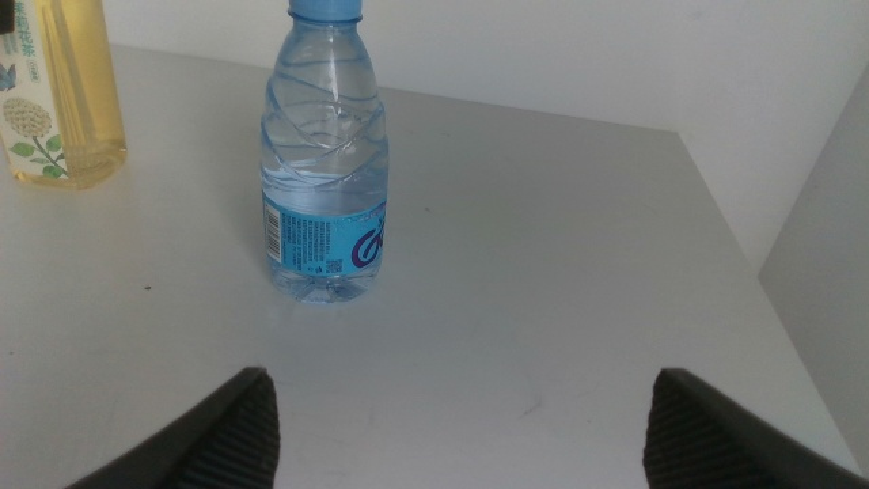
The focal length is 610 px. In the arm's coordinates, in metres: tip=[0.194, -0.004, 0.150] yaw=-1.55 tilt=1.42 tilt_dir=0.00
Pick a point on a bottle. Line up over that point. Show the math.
Bottle: pixel (323, 163)
Spot straight below the gripper: below the picture
Offset right in the picture ~ -0.056 m
Offset up in the picture ~ 0.190 m
Picture right, in the arm's axes = (cos(yaw), sin(yaw)) = (cos(-1.55), sin(-1.55)) = (0.021, -1.000)
Picture up, in the arm's axes = (-sin(yaw), cos(yaw)) = (1.000, 0.021)
Move = offset right * picture right + offset up * picture up = -0.056 * (0.021, -1.000) + 0.190 * (1.000, 0.021) = (0.189, 0.060) m
Target = tip + move = (0.194, -0.004) + (0.189, 0.060) = (0.383, 0.056) m
Length of the move = sqrt(0.189**2 + 0.060**2) = 0.198 m
Already lined up (within 0.02 m)? 0.198 >= 0.02, so no
